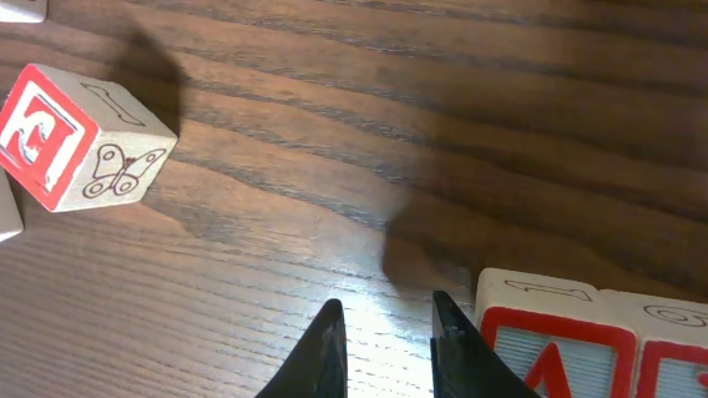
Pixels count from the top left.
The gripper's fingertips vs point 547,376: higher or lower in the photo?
higher
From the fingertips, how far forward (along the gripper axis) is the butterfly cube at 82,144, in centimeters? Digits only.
2.7
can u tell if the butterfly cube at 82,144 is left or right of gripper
left
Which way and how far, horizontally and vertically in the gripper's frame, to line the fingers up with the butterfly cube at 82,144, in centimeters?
7.6 left and 3.7 up
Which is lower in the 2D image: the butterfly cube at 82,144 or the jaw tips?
the jaw tips
